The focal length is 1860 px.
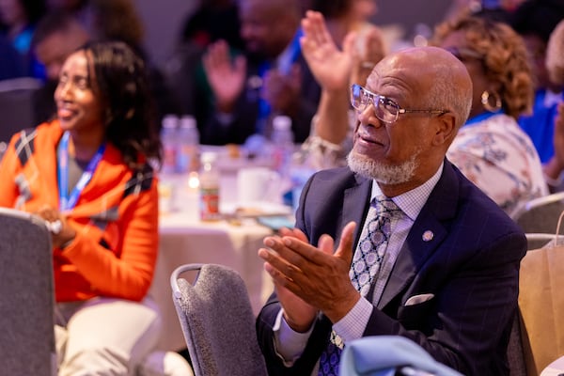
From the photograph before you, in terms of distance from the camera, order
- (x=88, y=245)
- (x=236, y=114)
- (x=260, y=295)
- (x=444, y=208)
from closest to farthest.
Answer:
(x=444, y=208) → (x=88, y=245) → (x=260, y=295) → (x=236, y=114)

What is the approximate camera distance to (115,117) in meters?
6.87

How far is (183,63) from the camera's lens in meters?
12.7

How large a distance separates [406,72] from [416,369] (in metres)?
1.56

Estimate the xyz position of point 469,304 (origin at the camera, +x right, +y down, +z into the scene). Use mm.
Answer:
(439, 272, 4357)

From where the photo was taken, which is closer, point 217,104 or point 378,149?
point 378,149

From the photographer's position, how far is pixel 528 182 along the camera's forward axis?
668 centimetres

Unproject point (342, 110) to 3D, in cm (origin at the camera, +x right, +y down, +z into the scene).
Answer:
(24, -31, 743)

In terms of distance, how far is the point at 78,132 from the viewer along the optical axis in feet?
22.5

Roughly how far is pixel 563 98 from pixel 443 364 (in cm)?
483

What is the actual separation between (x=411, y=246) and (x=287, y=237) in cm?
64

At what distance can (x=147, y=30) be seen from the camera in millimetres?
17745

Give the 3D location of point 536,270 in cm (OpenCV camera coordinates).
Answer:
(65, 21, 475)

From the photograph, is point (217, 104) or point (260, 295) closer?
point (260, 295)

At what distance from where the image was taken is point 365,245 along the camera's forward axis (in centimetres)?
475

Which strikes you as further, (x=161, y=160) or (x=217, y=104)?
(x=217, y=104)

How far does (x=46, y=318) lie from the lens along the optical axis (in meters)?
5.25

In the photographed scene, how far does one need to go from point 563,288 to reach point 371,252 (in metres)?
0.49

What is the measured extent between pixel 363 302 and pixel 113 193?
245 centimetres

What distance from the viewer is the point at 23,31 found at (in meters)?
15.6

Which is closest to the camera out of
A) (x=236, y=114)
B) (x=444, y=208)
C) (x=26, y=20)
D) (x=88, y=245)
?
(x=444, y=208)

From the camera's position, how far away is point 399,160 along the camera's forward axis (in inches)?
182

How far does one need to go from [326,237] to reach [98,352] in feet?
6.08
